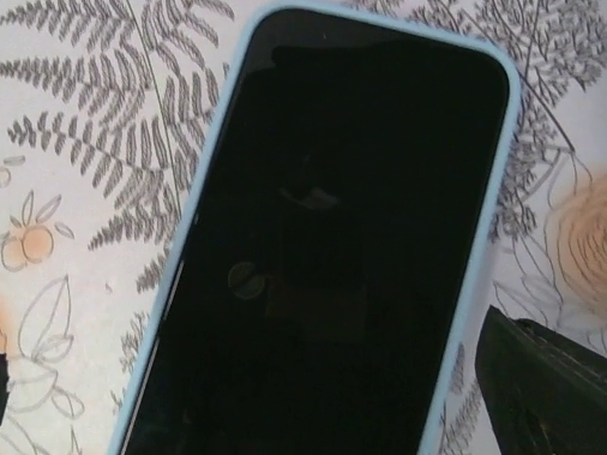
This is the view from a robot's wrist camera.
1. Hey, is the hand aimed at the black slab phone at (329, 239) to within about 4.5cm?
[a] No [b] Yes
[b] Yes
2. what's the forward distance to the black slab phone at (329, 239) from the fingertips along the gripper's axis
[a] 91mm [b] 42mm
[b] 42mm
